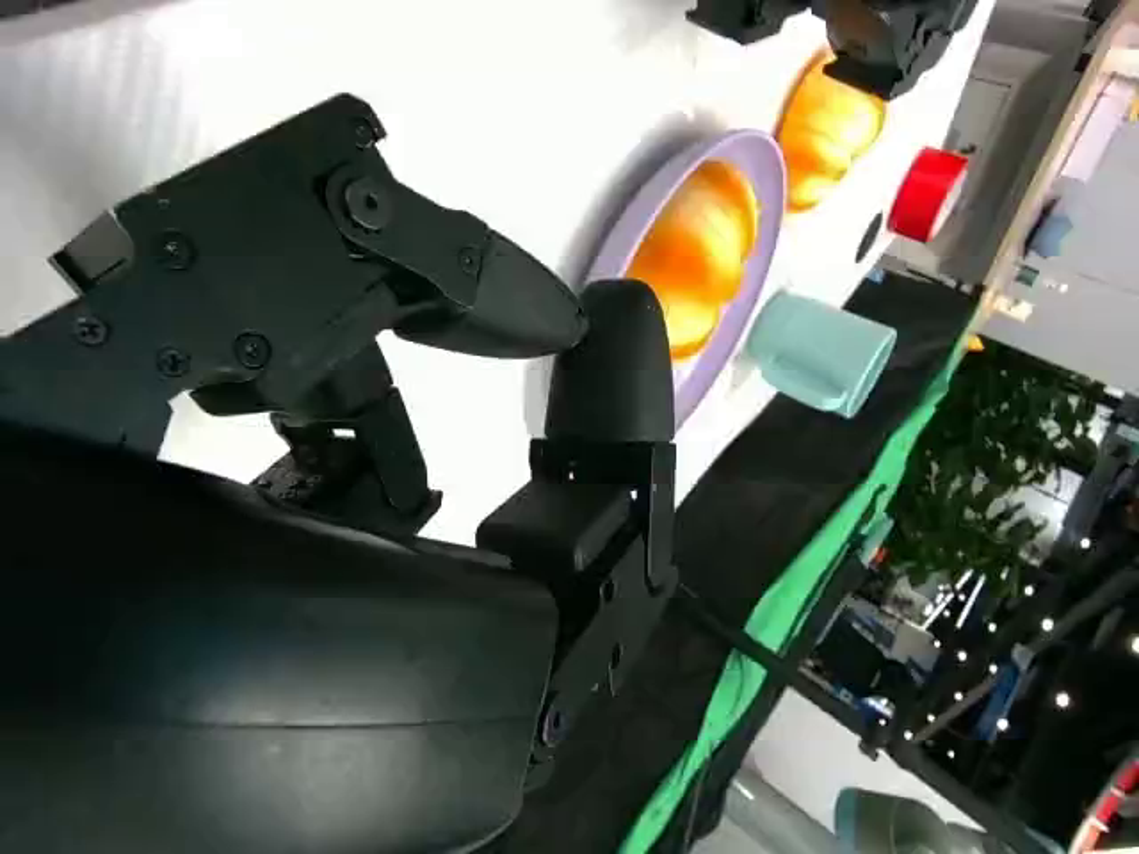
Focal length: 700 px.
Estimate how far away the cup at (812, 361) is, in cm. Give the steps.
True size ≈ 7.9 cm
Edge pixels: (799, 398), (833, 307)
Size in pixels = √((833 - 799)² + (398 - 307)²) = 97 px
Distance = focal length · true size / size in pixels = 700 · 7.9 / 97 = 57.0 cm
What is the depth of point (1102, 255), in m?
2.03
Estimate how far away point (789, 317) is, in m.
0.55
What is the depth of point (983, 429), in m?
3.89
